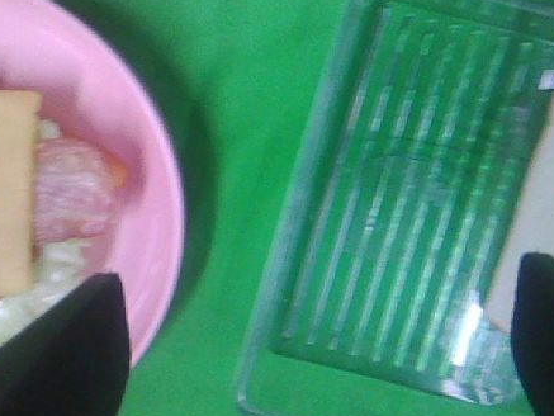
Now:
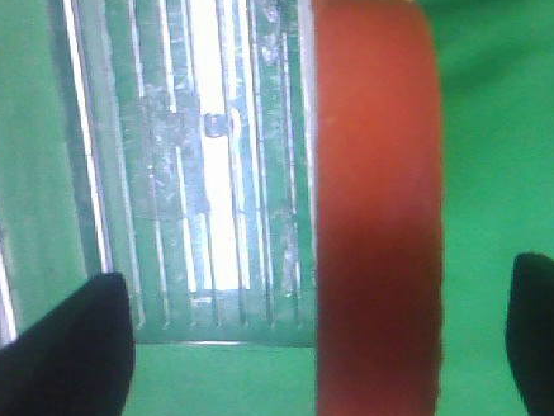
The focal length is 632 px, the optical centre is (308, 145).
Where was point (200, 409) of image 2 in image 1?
out of view
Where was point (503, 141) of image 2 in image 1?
out of view
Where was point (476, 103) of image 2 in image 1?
out of view
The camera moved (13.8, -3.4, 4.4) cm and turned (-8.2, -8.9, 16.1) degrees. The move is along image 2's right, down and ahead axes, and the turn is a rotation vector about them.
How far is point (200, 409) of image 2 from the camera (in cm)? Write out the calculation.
Same point in image 1: out of view, so can't triangulate
Depth by eye ≈ 27.9 cm
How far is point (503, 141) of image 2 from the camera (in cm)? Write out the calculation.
Same point in image 1: out of view, so can't triangulate
Depth by eye ≈ 23.0 cm
